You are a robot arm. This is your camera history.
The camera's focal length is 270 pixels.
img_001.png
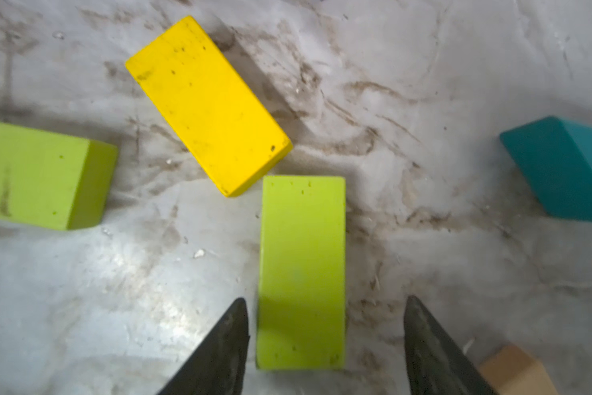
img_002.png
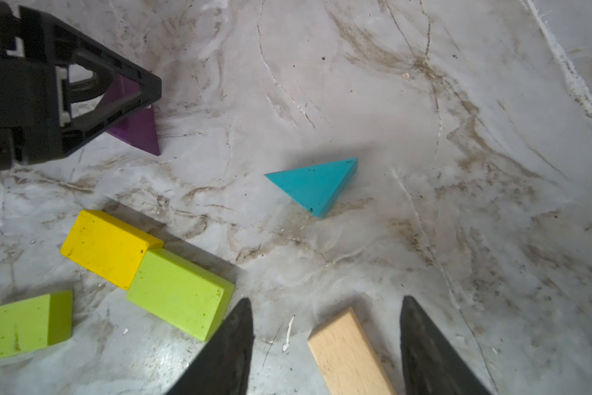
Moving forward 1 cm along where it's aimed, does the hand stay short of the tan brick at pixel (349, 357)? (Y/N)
Y
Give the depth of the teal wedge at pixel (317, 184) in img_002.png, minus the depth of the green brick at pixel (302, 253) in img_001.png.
6.5 cm
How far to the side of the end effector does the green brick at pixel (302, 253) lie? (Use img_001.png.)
left: 0.9 cm
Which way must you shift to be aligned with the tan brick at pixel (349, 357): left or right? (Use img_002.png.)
right
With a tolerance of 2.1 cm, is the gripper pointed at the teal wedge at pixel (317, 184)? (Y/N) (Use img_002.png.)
Y
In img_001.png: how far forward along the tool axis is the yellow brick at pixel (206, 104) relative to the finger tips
approximately 3.1 cm
